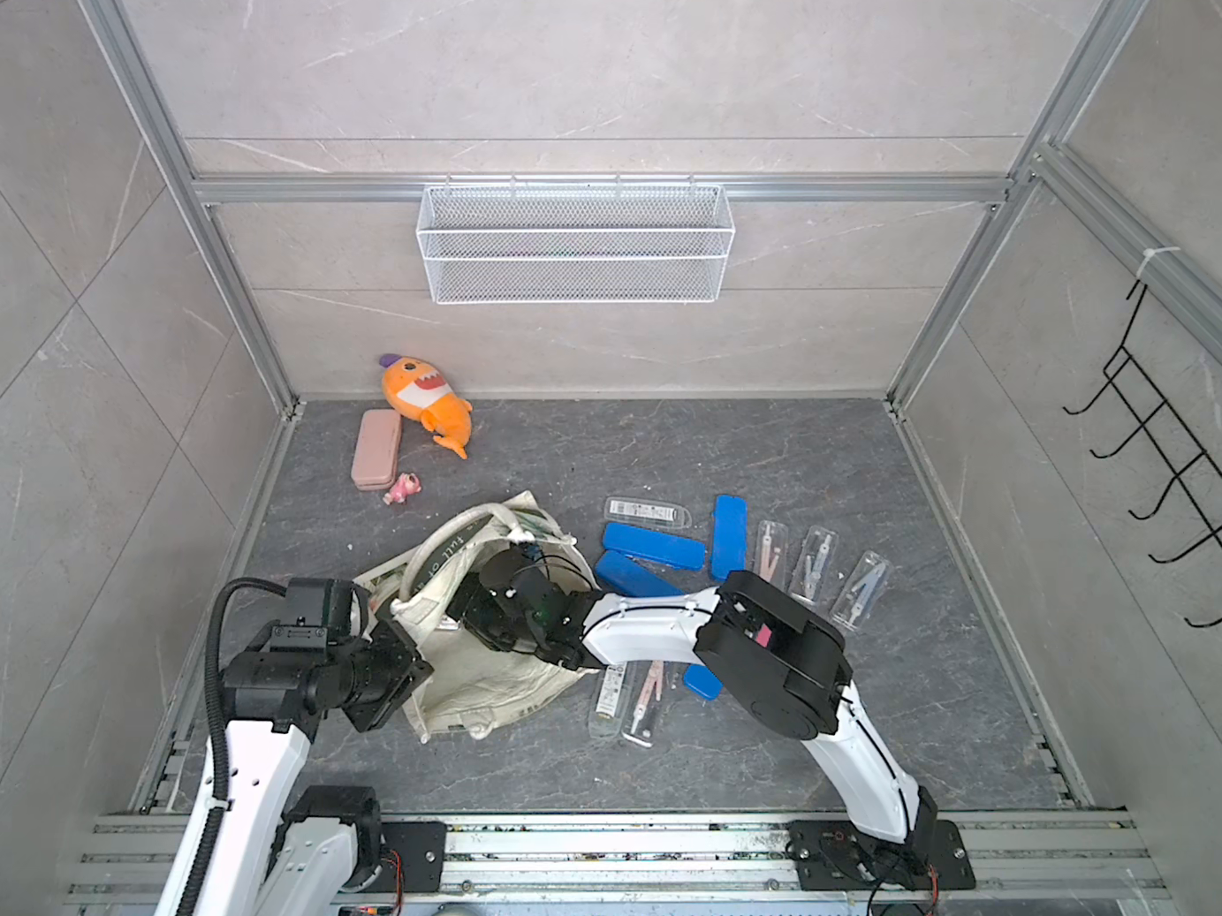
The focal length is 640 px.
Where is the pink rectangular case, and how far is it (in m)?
(376, 448), 1.126 m
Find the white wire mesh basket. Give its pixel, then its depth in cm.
(567, 251), 90.1 cm
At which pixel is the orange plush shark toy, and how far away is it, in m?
(416, 390), 1.128 m
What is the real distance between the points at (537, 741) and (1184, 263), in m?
0.92
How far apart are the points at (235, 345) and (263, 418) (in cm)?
16.1
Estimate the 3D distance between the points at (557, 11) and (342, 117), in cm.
31.9
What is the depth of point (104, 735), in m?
0.78
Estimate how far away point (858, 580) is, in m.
0.98
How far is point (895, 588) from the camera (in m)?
0.98
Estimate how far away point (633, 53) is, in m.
0.81
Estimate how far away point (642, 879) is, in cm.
74.3
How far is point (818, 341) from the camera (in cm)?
117.8
